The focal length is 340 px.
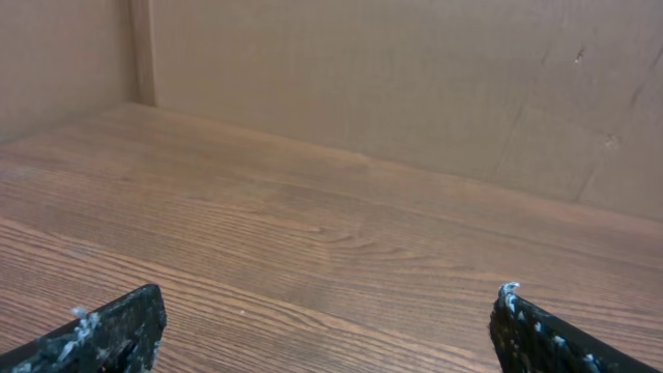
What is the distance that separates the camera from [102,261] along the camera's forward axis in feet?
1.041

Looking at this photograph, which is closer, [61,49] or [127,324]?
[127,324]

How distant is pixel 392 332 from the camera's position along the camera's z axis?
0.295 metres

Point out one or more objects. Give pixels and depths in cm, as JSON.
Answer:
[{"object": "plain brown wall", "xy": [413, 82], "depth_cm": 55.8}]

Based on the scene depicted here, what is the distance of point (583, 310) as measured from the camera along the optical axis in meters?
0.353

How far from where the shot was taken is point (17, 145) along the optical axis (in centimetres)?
47.7

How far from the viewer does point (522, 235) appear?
0.463m

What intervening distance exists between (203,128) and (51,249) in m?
0.348

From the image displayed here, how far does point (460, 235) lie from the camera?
44.1 centimetres

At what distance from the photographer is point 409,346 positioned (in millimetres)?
285

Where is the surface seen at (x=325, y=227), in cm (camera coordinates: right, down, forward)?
(-0.8, 5.0, 41.5)

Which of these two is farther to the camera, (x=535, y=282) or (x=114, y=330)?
(x=535, y=282)

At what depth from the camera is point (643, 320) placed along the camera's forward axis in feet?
1.153

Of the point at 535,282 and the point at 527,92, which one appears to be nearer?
the point at 535,282

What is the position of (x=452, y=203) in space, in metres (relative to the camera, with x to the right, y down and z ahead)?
(0.183, 0.025, 0.514)

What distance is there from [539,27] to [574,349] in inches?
22.00

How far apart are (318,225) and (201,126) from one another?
1.161ft

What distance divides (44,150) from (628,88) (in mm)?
859
